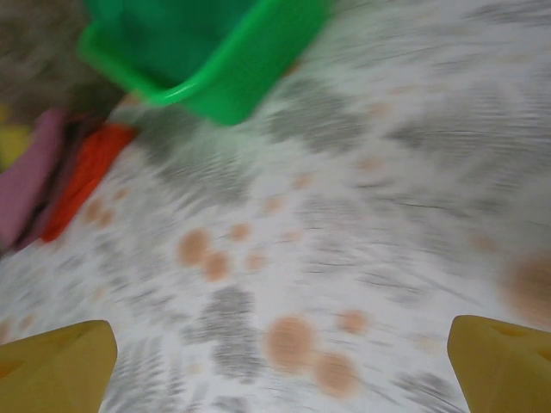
Measured point to point, the surface at (520, 252) and the basket @ (216, 61) are 11 in apart.
In the comparison between the surface at (386, 348) and the surface at (268, 305), the closer to the camera is the surface at (386, 348).
The basket @ (216, 61) appears at a camera distance of 12 in.
The surface at (275, 101) sits 15 in from the camera.
Relative to the camera, the surface at (335, 383) sits at a depth of 9 in.
The surface at (268, 305) and the surface at (335, 383) sit about 3 in from each other.
